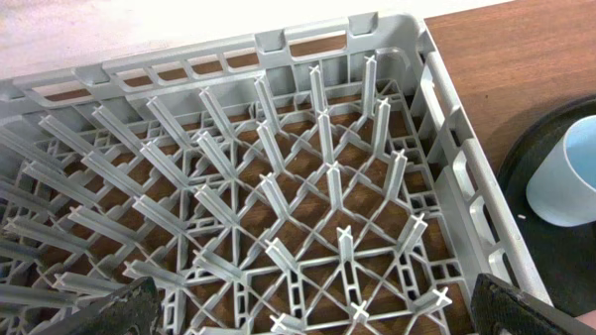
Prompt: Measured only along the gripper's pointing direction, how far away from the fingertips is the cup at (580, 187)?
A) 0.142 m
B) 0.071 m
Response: A)

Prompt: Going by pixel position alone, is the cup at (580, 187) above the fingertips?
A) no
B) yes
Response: B)

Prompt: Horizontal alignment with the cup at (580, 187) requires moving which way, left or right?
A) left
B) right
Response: B)

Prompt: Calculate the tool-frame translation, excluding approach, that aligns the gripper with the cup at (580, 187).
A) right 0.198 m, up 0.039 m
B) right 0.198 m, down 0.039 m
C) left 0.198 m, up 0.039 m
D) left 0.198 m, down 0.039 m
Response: B)

